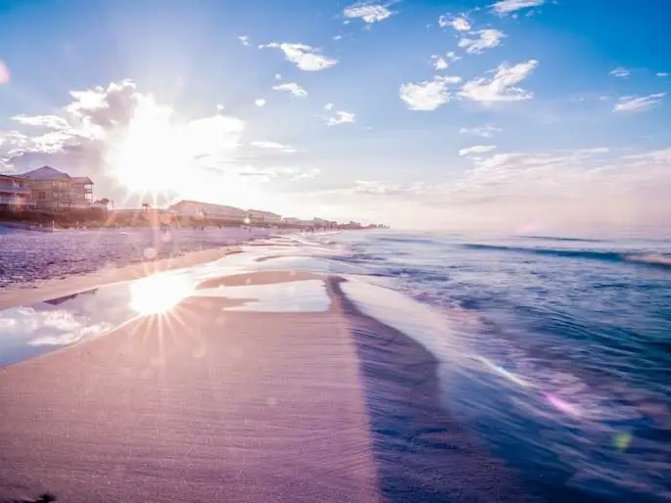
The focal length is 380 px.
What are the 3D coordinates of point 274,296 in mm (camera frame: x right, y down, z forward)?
(-1912, 1407, 11900)

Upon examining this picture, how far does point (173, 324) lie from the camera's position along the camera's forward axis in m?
8.06

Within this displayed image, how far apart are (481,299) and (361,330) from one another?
7.57 m

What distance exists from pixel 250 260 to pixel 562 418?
70.1 feet

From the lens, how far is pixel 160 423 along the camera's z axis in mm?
3722

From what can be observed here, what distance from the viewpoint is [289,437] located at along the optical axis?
3.56m

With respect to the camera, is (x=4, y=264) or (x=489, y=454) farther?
(x=4, y=264)

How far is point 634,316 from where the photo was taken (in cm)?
1163

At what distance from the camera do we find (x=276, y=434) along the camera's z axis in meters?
3.59

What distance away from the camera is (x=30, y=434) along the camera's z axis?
343 cm

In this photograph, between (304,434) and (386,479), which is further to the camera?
(304,434)

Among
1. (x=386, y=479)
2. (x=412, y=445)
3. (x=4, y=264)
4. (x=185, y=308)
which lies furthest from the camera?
(x=4, y=264)

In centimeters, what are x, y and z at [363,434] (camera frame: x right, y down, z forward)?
(27, 177, 370)

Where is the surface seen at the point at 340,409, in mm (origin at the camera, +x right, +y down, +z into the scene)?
(51, 1764, 4242)

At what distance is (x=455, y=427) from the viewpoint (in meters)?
4.18

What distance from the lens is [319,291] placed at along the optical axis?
13139 millimetres

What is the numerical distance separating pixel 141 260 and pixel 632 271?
29.0 meters

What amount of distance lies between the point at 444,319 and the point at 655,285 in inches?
549

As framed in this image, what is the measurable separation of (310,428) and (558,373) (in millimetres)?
5148

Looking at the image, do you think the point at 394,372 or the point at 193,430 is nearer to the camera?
the point at 193,430

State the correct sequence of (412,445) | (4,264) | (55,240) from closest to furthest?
(412,445)
(4,264)
(55,240)

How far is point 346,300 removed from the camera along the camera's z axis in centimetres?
1140

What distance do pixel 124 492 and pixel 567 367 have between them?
7.29 meters
